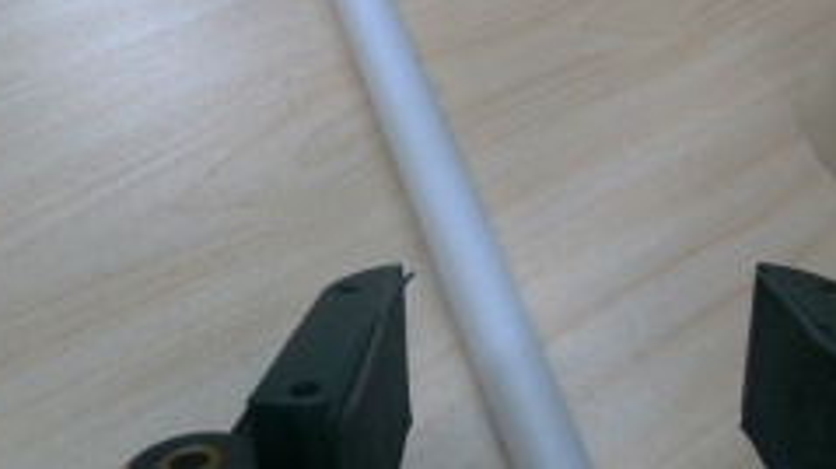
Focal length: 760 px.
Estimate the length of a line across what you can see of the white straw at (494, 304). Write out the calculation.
Physical span: about 1.2 cm
Opposite edges: (459, 320), (517, 294)
Apparent span = sqrt((517 - 459)^2 + (320 - 294)^2) = 64 px
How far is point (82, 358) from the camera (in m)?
0.14
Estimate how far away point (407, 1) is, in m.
0.18
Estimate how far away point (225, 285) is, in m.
0.14
